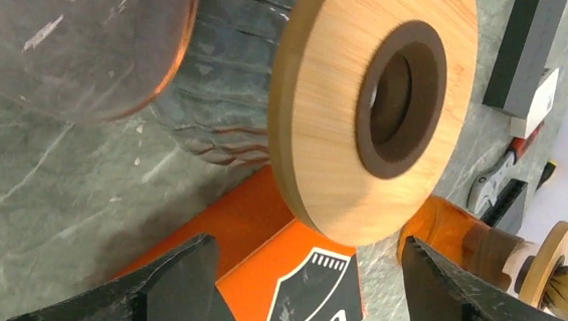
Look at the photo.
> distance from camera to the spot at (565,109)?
It's 776 mm away.
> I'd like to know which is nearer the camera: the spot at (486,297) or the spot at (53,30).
The spot at (486,297) sits closer.
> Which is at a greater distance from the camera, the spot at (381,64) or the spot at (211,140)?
Looks like the spot at (211,140).
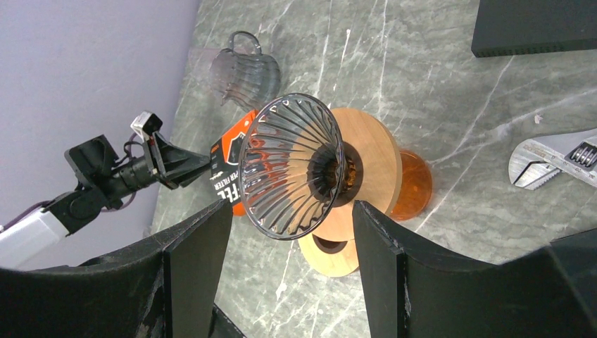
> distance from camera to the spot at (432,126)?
It's 363 mm away.
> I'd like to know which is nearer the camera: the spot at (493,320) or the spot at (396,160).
The spot at (493,320) sits closer.
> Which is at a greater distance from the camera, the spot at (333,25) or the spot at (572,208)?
Looks like the spot at (333,25).
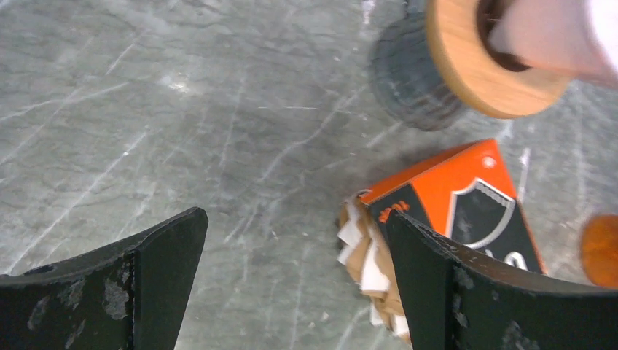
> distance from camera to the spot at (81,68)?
It's 228 mm away.
